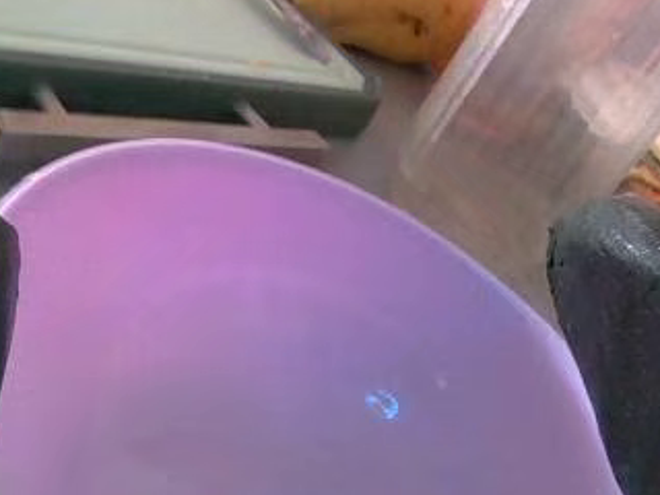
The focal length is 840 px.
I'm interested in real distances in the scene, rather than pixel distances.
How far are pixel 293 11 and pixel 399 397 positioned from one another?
0.243 m

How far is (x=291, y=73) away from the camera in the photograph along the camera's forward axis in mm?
338

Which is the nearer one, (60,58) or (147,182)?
(147,182)

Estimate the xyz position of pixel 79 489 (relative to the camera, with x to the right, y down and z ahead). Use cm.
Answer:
(-5.0, 4.8, 16.4)

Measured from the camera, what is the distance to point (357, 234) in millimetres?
195

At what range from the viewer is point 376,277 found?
199mm

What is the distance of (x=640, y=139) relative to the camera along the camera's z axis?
0.311 meters

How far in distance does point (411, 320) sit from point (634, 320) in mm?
115

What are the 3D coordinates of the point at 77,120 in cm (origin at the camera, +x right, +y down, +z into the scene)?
(-7.7, -3.9, 24.6)

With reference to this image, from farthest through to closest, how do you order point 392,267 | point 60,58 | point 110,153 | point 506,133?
1. point 506,133
2. point 60,58
3. point 392,267
4. point 110,153

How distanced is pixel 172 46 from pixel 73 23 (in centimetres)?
4.1

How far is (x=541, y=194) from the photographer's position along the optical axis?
0.329 meters

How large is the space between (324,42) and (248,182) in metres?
0.215

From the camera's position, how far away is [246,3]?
0.368 metres

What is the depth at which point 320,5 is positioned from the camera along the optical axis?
0.439 metres

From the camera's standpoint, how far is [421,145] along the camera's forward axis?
0.337m

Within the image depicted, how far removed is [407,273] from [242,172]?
0.046m

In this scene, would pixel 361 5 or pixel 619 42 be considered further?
pixel 361 5

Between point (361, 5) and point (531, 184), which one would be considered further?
point (361, 5)

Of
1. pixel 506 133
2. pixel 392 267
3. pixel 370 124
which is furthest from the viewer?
pixel 370 124

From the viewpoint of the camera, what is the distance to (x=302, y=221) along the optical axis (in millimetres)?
192

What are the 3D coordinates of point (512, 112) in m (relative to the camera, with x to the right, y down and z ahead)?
(0.067, -0.051, 0.319)

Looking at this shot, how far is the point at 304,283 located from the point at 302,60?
0.580ft
